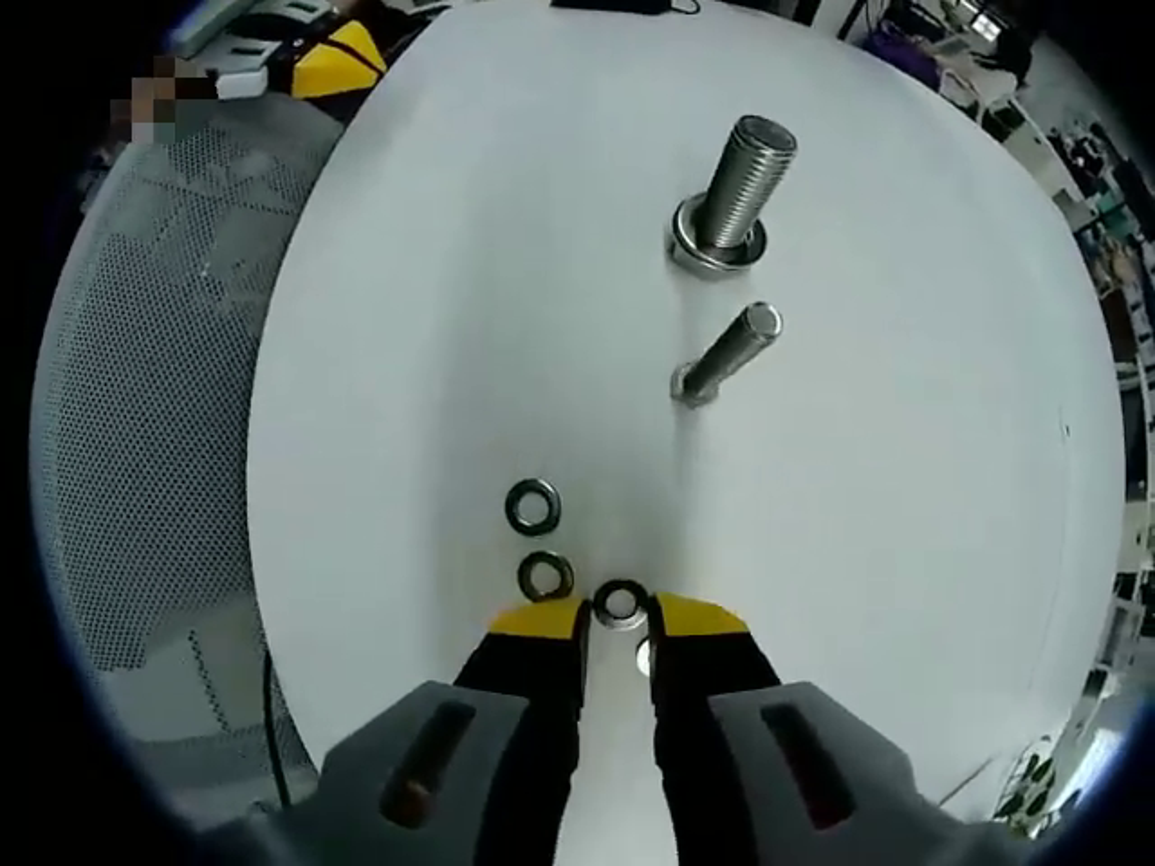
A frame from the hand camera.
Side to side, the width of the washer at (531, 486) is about 1.9 centimeters.
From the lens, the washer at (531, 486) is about 12.6 centimeters away.
